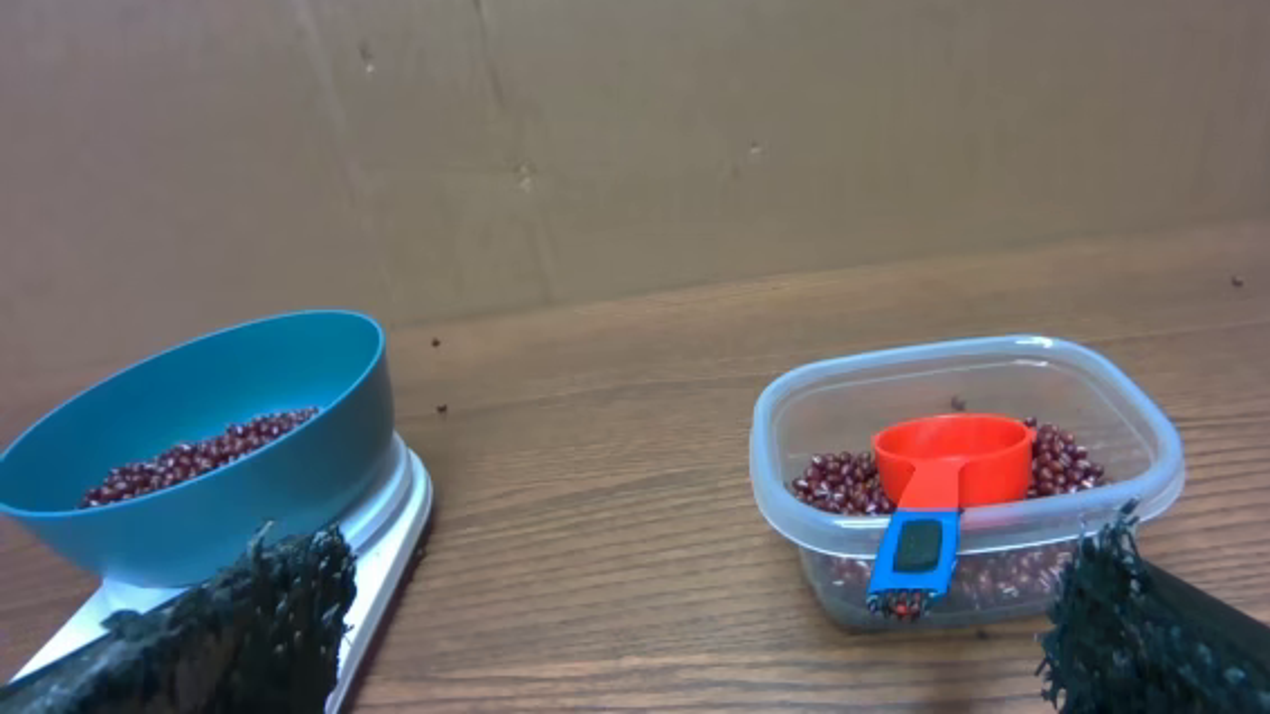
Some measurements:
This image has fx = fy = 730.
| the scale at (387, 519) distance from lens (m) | 0.360 |
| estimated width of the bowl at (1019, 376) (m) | 0.151 |
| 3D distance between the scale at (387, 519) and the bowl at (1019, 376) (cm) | 31.4 |
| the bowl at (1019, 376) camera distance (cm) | 33.8 |
